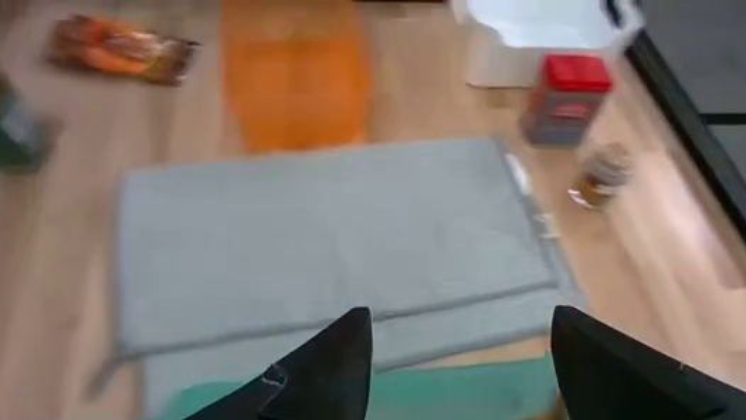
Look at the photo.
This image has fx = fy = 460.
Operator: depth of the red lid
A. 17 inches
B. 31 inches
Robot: A
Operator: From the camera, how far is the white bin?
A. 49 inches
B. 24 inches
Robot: B
